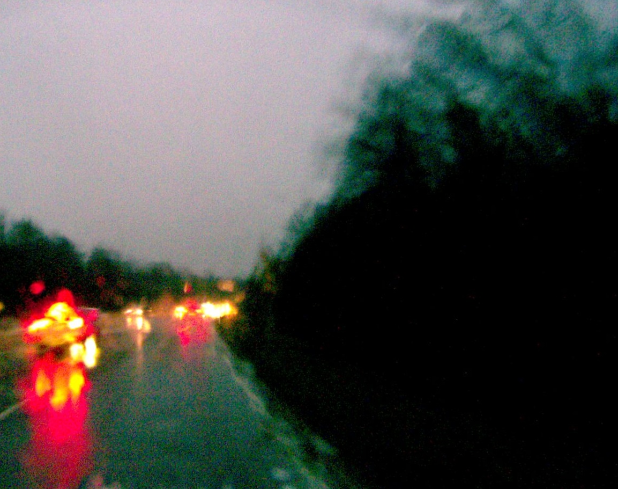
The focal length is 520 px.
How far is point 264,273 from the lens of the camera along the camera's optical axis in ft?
64.9

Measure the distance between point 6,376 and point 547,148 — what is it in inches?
1177

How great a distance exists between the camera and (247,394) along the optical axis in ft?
29.0

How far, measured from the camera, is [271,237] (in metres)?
19.7

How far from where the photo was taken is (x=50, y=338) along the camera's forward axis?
51.8 feet

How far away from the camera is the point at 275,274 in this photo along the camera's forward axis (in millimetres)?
18655

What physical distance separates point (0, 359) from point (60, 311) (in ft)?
55.6

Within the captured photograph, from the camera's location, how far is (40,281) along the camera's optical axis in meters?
53.5

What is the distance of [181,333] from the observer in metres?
40.0

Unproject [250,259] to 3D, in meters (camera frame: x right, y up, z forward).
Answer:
(-2.27, -0.53, 19.87)

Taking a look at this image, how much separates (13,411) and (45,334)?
1051 cm

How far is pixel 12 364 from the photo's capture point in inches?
1141

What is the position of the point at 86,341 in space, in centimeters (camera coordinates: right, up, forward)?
(-740, -312, 1609)

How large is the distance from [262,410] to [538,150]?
786 centimetres

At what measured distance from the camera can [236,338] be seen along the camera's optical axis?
77.6 feet

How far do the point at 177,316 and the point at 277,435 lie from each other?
117 ft

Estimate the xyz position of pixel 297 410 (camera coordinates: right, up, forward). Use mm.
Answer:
(-176, -2427, 7771)
